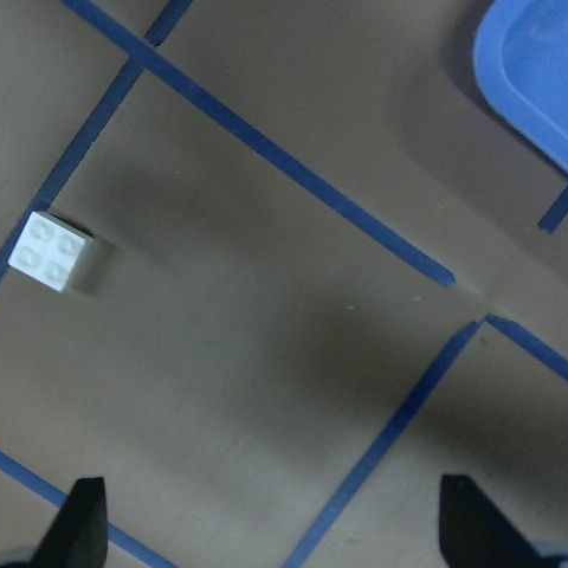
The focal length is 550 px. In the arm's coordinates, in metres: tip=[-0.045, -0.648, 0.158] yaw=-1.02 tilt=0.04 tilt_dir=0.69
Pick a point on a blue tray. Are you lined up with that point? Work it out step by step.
Blue tray: at (541, 50)
Where the gripper would land: (257, 363)
Error right in the picture ≈ 0.159 m
Error up in the picture ≈ 0.172 m
Picture right, in the arm's axes = (cos(yaw), sin(yaw)) = (cos(-1.02), sin(-1.02)) = (0.523, -0.852)
Picture up, in the arm's axes = (-sin(yaw), cos(yaw)) = (0.852, 0.523)
Move = error right · picture right + error up · picture up = 0.159 · (0.523, -0.852) + 0.172 · (0.852, 0.523) = (0.230, -0.046) m
Goal = tip + move = (-0.045, -0.648) + (0.230, -0.046) = (0.185, -0.694) m
Length of the move = √(0.230² + (-0.046)²) = 0.235 m
Lined up (within 0.02 m)? 0.235 ≥ 0.02, so no
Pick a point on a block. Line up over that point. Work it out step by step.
Block: at (49, 247)
Where the gripper would land: (257, 363)
Error right in the picture ≈ -0.112 m
Error up in the picture ≈ 0.071 m
Picture right, in the arm's axes = (cos(yaw), sin(yaw)) = (cos(-1.02), sin(-1.02)) = (0.523, -0.852)
Picture up, in the arm's axes = (-sin(yaw), cos(yaw)) = (0.852, 0.523)
Move = error right · picture right + error up · picture up = -0.112 · (0.523, -0.852) + 0.071 · (0.852, 0.523) = (0.002, 0.133) m
Goal = tip + move = (-0.045, -0.648) + (0.002, 0.133) = (-0.043, -0.515) m
Length of the move = √(0.002² + 0.133²) = 0.133 m
Already lined up (within 0.02 m)? 0.133 ≥ 0.02, so no
